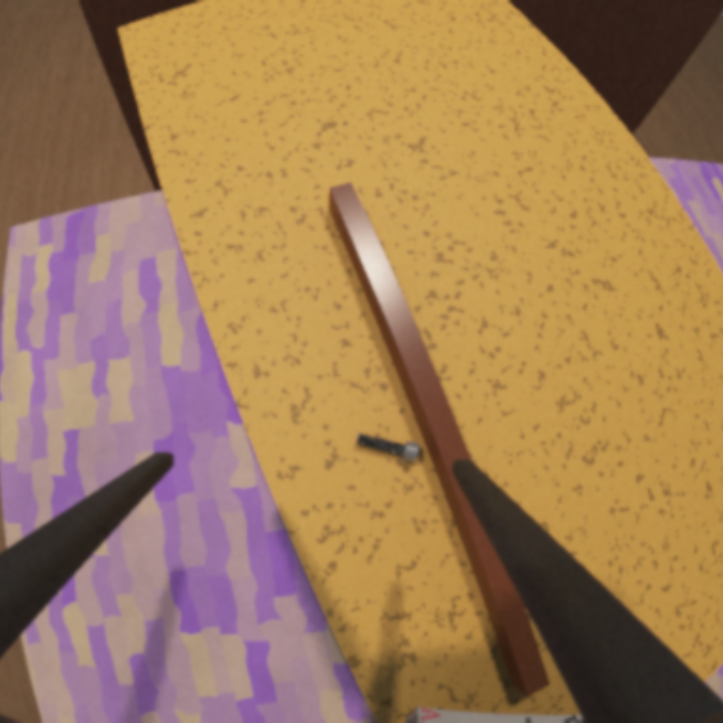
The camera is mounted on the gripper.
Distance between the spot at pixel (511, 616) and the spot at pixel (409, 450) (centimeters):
9 centimetres
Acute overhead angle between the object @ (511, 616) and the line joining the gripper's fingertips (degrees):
69°
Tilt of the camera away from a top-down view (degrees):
18°
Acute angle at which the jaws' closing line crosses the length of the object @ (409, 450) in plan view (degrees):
14°
